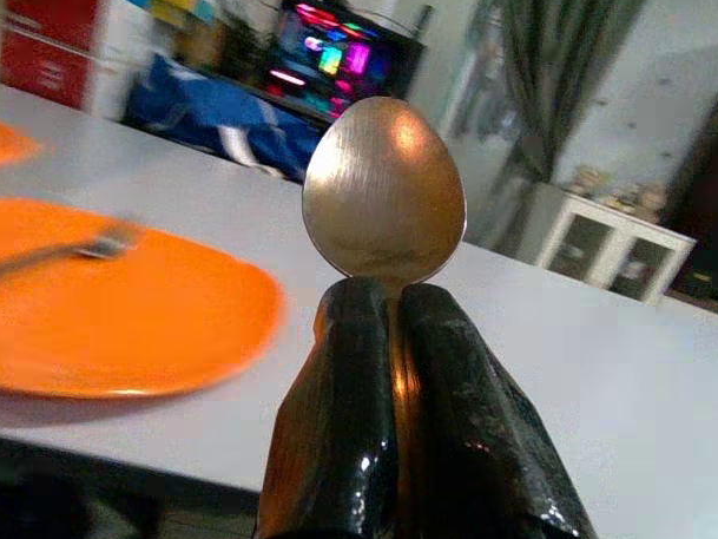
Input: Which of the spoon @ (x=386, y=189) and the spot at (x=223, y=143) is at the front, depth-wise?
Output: the spoon @ (x=386, y=189)
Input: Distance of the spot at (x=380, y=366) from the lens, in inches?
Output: roughly 2.7 in
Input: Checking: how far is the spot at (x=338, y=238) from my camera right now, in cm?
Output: roughly 12.3 cm
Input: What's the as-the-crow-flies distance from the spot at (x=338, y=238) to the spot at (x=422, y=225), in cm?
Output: roughly 2.2 cm
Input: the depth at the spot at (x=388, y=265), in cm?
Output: roughly 12.2 cm
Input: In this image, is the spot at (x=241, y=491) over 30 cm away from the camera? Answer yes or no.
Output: no
